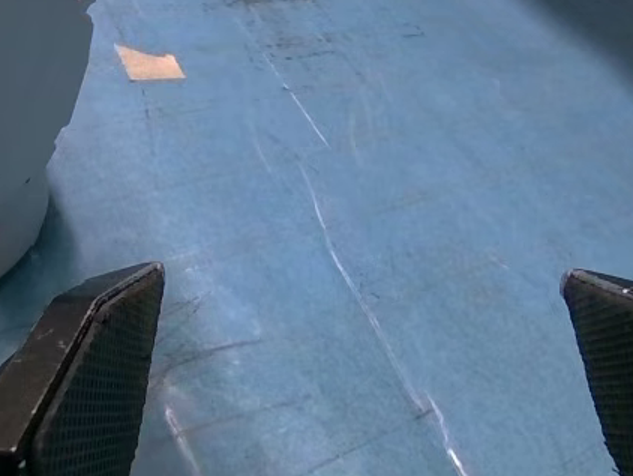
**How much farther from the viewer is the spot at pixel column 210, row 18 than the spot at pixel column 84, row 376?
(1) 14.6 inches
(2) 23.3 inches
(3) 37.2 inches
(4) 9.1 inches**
4

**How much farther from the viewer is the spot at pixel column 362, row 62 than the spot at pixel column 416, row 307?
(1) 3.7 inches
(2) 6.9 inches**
1

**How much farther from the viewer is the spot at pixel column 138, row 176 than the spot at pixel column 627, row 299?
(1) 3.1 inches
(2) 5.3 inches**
2

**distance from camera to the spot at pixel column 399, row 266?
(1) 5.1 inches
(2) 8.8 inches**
2

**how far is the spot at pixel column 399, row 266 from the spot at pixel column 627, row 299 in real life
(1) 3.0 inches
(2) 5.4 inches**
2

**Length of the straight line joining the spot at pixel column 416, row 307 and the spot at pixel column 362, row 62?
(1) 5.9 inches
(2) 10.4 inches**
1

